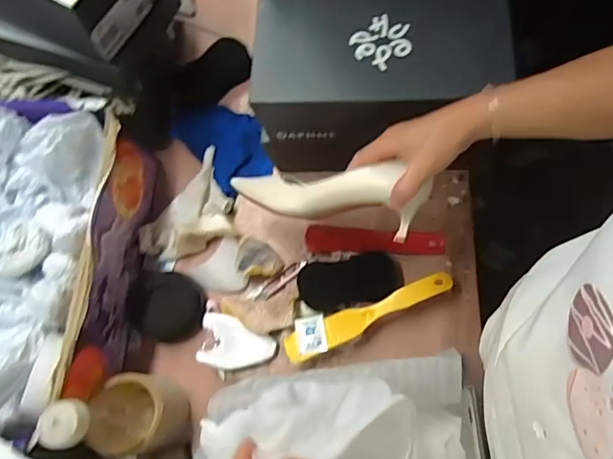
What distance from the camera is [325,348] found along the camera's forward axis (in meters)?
0.61

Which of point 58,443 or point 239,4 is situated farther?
point 239,4

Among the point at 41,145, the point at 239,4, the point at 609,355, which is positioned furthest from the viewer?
the point at 239,4

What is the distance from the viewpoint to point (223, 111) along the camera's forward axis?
0.79 meters

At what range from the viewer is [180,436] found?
62.6cm

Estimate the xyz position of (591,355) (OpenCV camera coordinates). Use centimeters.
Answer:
(17.2, 7.6, 27.2)

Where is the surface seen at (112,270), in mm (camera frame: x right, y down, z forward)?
(-231, 50, 630)

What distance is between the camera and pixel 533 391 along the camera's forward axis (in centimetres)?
34.6

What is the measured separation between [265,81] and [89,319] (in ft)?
1.08

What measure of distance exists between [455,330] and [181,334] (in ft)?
1.18

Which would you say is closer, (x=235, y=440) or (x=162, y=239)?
(x=235, y=440)

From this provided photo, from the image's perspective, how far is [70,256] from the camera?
613mm

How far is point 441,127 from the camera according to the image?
463 millimetres

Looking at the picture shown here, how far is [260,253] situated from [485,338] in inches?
12.26

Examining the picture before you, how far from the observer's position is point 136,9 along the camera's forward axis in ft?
2.09

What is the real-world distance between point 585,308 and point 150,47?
640 mm

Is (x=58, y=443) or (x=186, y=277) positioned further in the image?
(x=186, y=277)

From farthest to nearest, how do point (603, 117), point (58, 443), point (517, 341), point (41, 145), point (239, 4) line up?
point (239, 4), point (41, 145), point (58, 443), point (603, 117), point (517, 341)

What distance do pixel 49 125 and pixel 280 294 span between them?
0.34 meters

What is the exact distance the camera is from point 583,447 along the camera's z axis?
11.18 inches

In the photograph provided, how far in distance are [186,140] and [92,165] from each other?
13.7cm

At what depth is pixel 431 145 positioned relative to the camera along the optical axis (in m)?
0.47

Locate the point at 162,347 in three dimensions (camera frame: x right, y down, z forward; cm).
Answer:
(-18.5, 15.6, 66.8)
